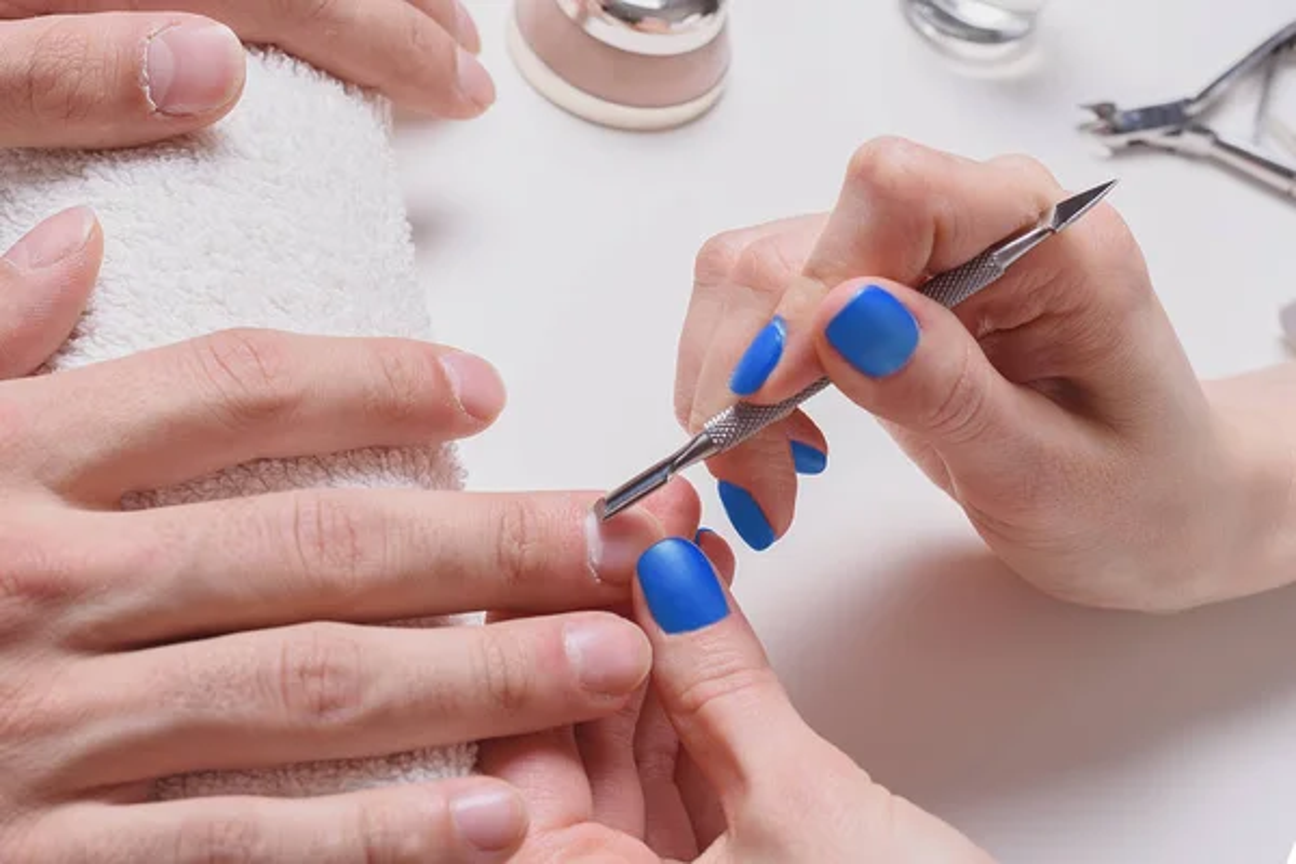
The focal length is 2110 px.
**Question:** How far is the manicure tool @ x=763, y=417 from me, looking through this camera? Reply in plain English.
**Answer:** I'd estimate 33.4 cm.

